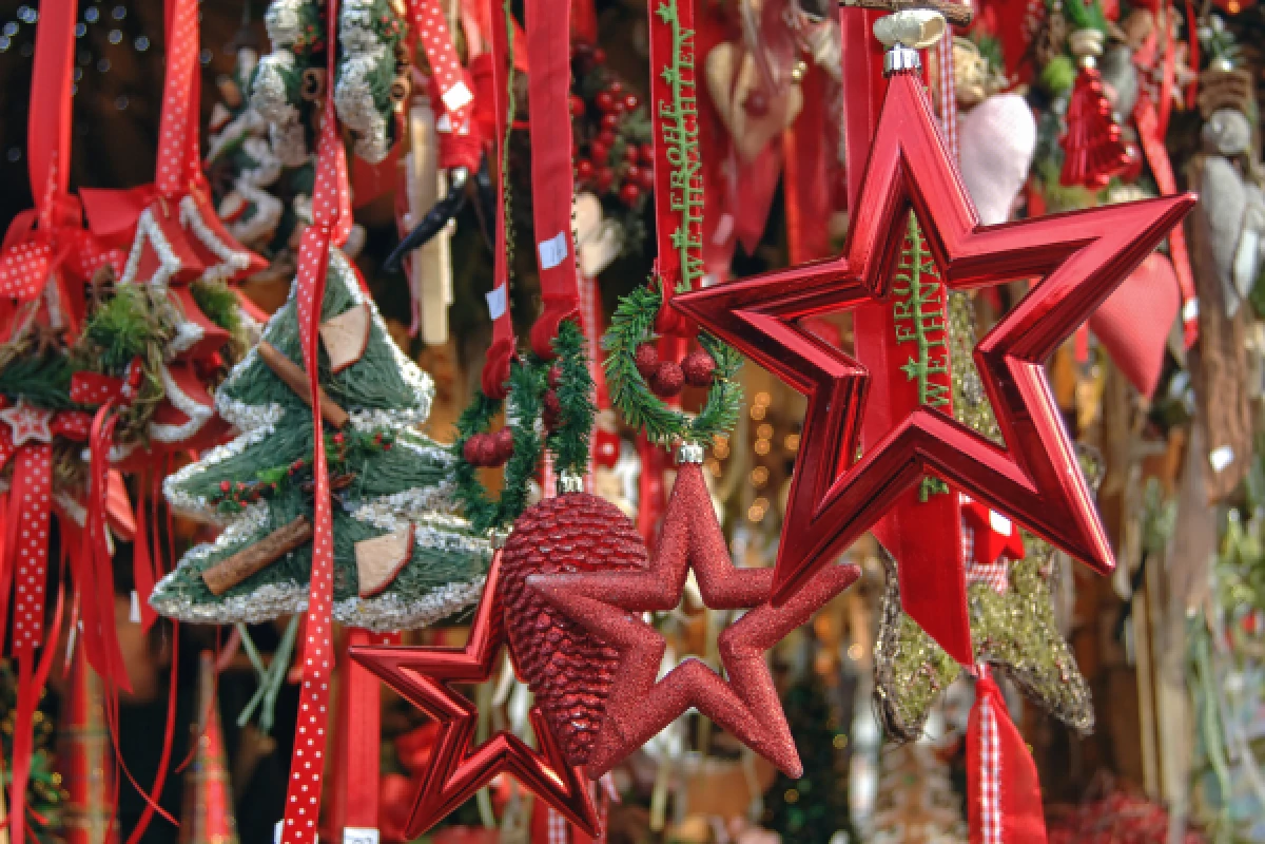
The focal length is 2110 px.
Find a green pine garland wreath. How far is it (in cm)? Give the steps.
Location: (640, 395)
Endpoints: (611, 319), (721, 436)
Size in pixels = sqrt((721 - 611)**2 + (436 - 319)**2) = 161 px
Physical size ~ 6.4 cm
Distance = focal length * physical size / size in pixels = 2110 * 6.4 / 161 = 83.9 cm
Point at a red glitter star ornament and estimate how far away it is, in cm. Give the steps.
Location: (1000, 357)
Endpoints: (783, 600), (919, 83)
Size in pixels = sqrt((919 - 783)**2 + (600 - 83)**2) = 535 px
Physical size ~ 19.3 cm
Distance = focal length * physical size / size in pixels = 2110 * 19.3 / 535 = 76.1 cm
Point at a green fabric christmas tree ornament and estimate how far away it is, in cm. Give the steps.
Location: (363, 471)
Endpoints: (298, 611), (344, 259)
Size in pixels = sqrt((344 - 298)**2 + (611 - 259)**2) = 355 px
Physical size ~ 16.1 cm
Distance = focal length * physical size / size in pixels = 2110 * 16.1 / 355 = 95.7 cm
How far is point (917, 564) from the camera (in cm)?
81.8
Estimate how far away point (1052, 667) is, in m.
1.006
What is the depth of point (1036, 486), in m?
0.738
